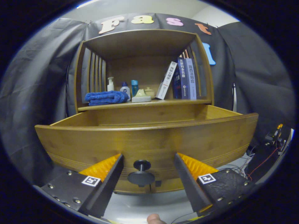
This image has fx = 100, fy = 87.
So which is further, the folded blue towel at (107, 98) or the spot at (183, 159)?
The folded blue towel at (107, 98)
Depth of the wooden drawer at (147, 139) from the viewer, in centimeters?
13.7 centimeters
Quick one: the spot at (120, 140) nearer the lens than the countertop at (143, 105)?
Yes
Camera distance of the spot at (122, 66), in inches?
25.6 inches
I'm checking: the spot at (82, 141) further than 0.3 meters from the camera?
No
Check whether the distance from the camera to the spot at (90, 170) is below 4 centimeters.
No
